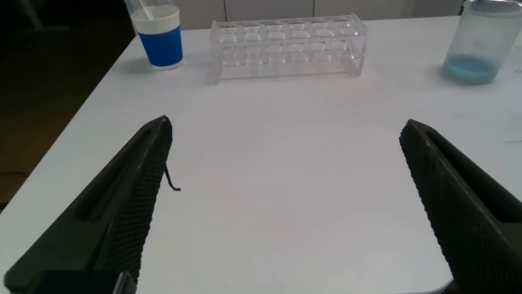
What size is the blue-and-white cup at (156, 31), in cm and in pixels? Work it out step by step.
True size: about 10.5 cm
Endpoints: (154, 6), (159, 69)
Size in the image = sqrt((159 - 154)^2 + (69 - 6)^2) = 63 px
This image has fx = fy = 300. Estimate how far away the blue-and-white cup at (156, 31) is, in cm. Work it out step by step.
Depth = focal length * true size / size in the image = 300 * 10.5 / 63 = 50.0 cm
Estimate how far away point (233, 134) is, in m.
0.383
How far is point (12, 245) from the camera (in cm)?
27.7
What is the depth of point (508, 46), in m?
0.410
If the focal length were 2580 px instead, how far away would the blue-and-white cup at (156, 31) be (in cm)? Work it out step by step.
Depth = focal length * true size / size in the image = 2580 * 10.5 / 63 = 430.0 cm
